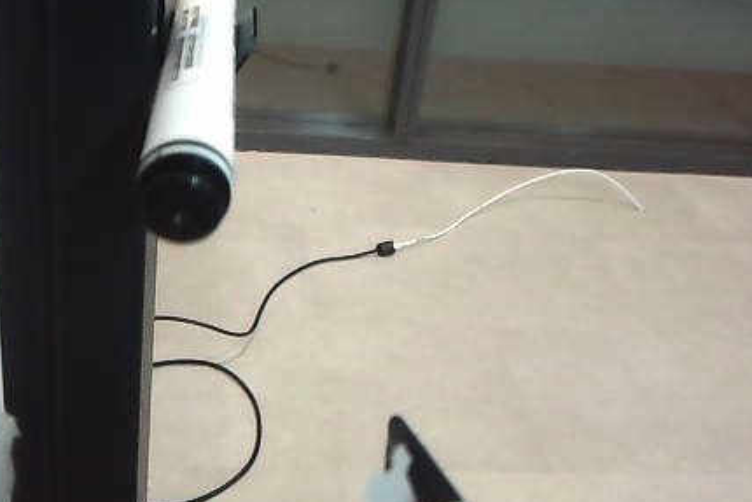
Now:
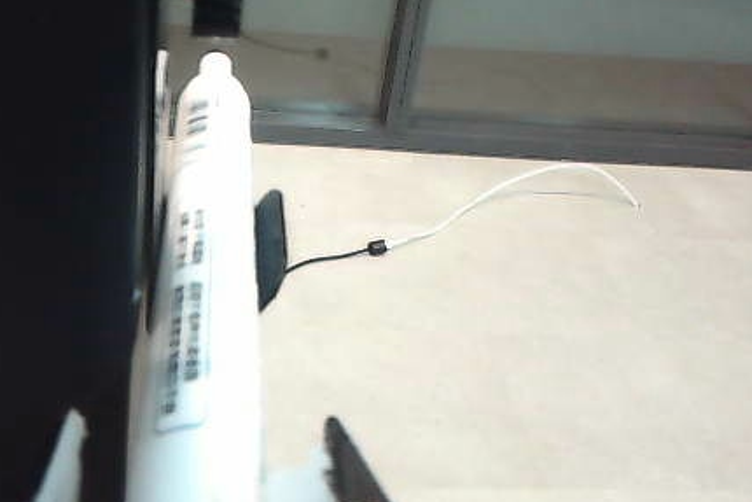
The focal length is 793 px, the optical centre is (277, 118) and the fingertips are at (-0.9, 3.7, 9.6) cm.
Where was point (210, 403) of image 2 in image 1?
[199, 76]
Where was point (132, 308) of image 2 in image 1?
[151, 45]
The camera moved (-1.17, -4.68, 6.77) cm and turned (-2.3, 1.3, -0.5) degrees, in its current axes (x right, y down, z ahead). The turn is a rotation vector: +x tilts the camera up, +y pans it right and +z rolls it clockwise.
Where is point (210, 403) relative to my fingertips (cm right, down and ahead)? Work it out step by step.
Same point in image 1: (199, 76)
Lens distortion: small
Without the rotation = (199, 76) rotated by (2.3, -1.3, 0.5) degrees = (181, 43)
Shift in y = 43 - 403 = -360 px
Pixels from centre = 43 - 118 = -75 px
Depth = (focal length · move down - pixels from centre · move ahead) / shift = (793 · (-4.68) - (-75) · 6.77) / (-360) = (-3711.24 - (-507.75)) / (-360) = -3203.49 / (-360) = 8.9 cm
Right of the camera = (x - centre x) · depth / focal length = (210 - 277) · 8.9 / 793 = -0.8 cm
Down from the camera = (y - centre y) · depth / focal length = (403 - 118) · 8.9 / 793 = 3.2 cm
From the fingertips = (right, down, depth) - fingertips = (-0.8, 3.2, 8.9) - (-0.9, 3.7, 9.6) = (0.1, -0.5, -0.7) cm
Between the fingers? yes
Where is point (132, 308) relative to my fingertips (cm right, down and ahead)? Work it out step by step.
Same point in image 1: (151, 45)
Lens distortion: small
Without the rotation = (151, 45) rotated by (2.3, -1.3, 0.5) degrees = (133, 11)
Shift in y = 11 - 308 = -297 px
Pixels from centre = 11 - 118 = -107 px
Depth = (focal length · move down - pixels from centre · move ahead) / shift = (793 · (-4.68) - (-107) · 6.77) / (-297) = (-3711.24 - (-724.39)) / (-297) = -2986.85 / (-297) = 10.1 cm
Right of the camera = (x - centre x) · depth / focal length = (132 - 277) · 10.1 / 793 = -1.8 cm
Down from the camera = (y - centre y) · depth / focal length = (308 - 118) · 10.1 / 793 = 2.4 cm
From the fingertips = (right, down, depth) - fingertips = (-1.8, 2.4, 10.1) - (-0.9, 3.7, 9.6) = (-0.9, -1.3, 0.5) cm
Between the fingers? maybe
